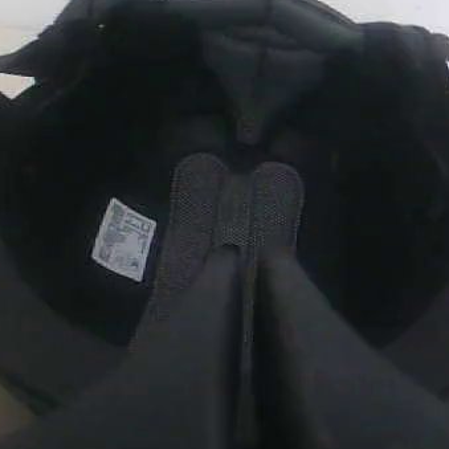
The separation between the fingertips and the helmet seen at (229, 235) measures 26 centimeters.
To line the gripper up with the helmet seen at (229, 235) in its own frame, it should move 1 centimeter left and 10 centimeters down.
